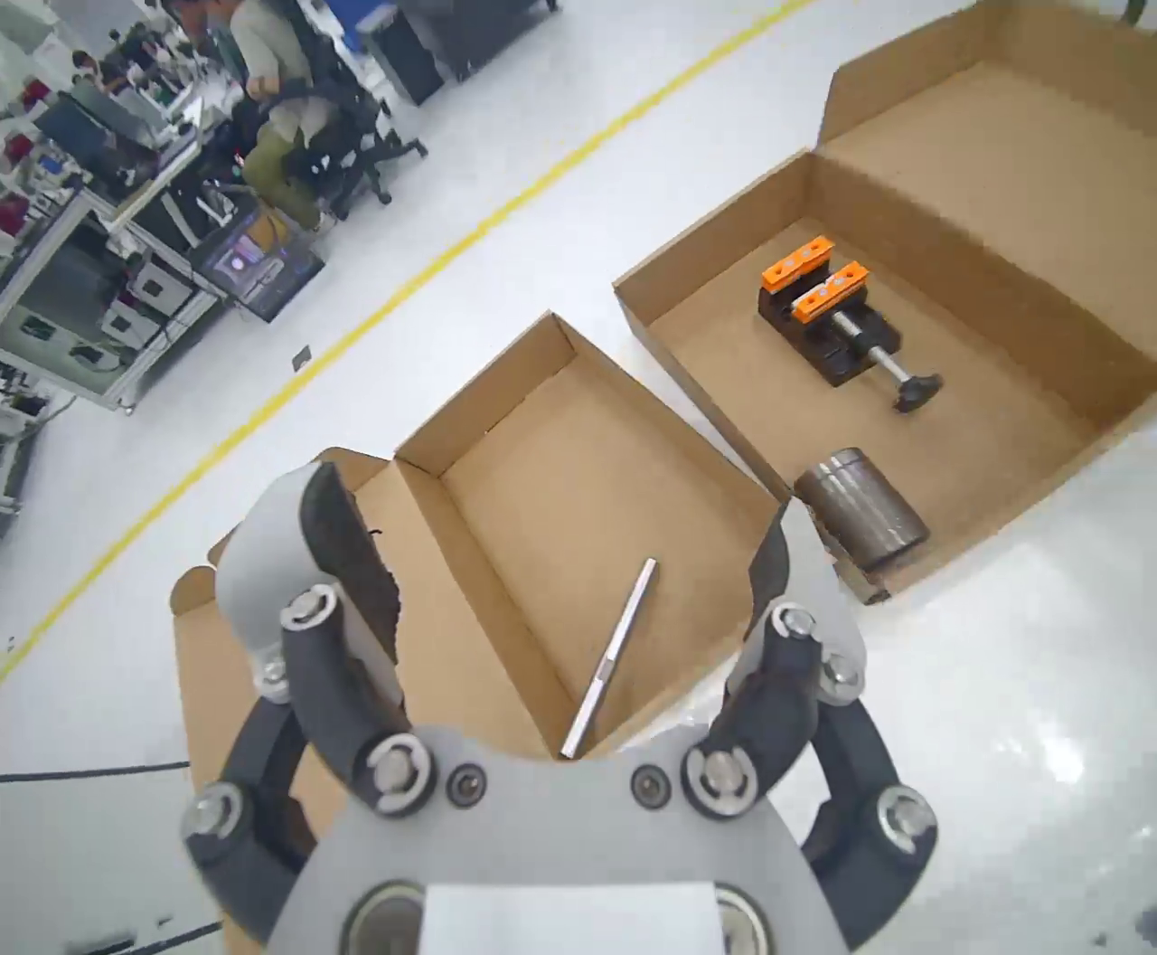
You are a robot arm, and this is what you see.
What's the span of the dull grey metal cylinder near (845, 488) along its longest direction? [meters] 0.072 m
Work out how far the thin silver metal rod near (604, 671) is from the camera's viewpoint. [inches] 12.7 in
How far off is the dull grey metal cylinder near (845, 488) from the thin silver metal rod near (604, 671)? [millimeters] 210 mm
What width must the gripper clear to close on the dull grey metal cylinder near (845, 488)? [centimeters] 4.8 cm
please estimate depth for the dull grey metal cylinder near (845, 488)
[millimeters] 274 mm
